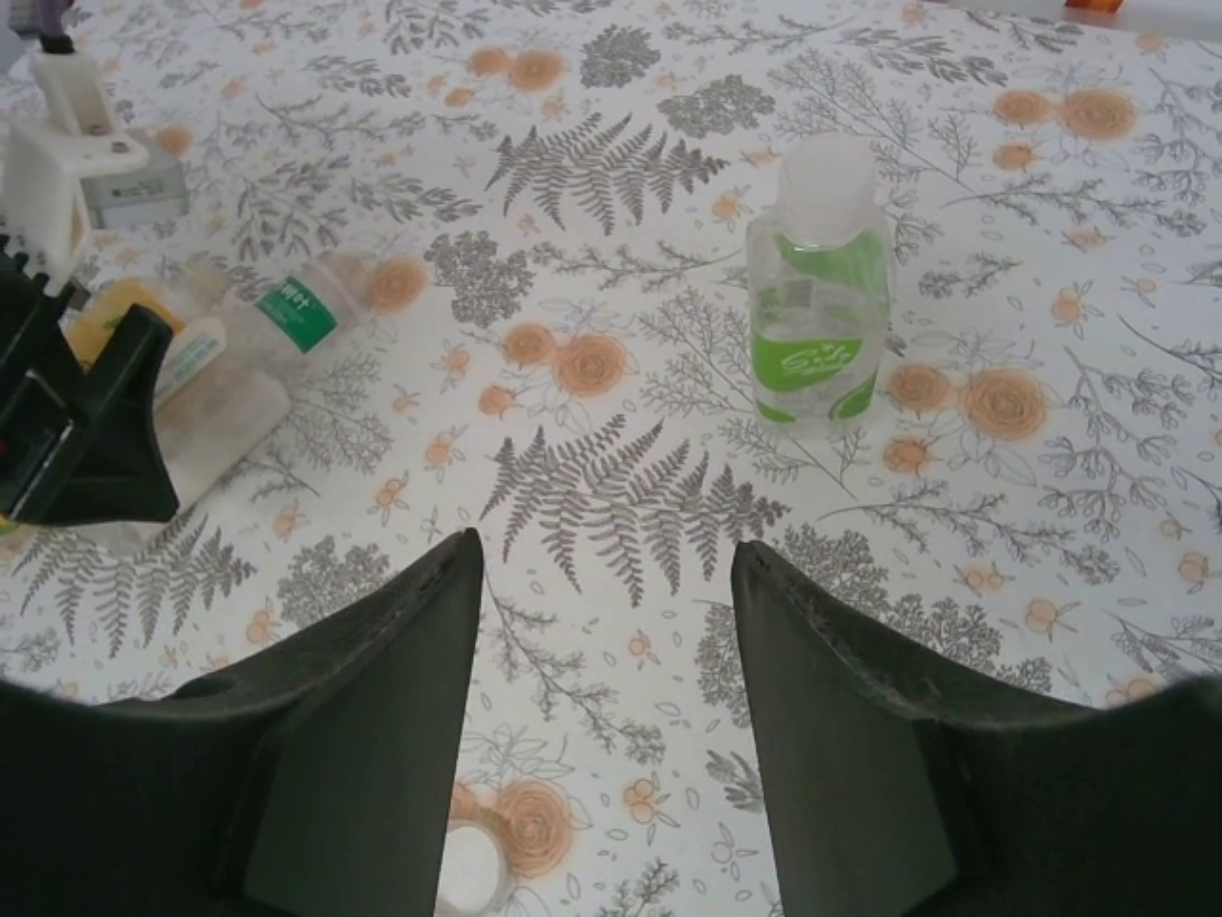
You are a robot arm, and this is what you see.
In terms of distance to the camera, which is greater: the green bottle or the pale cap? the pale cap
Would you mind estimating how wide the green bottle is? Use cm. 5.3 cm
